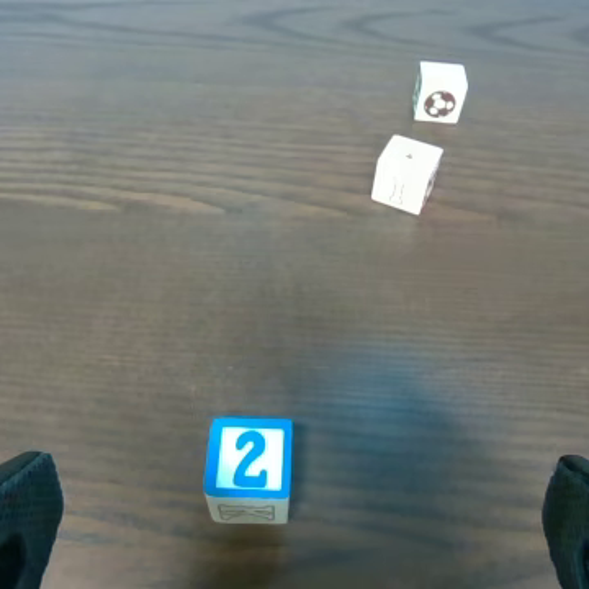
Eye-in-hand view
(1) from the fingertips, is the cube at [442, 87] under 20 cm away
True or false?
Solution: false
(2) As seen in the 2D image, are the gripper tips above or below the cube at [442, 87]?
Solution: below
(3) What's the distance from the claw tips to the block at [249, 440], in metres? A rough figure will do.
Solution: approx. 0.10 m
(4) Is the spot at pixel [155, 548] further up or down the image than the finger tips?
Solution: down
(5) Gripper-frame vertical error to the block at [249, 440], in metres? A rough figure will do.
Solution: 0.06 m down
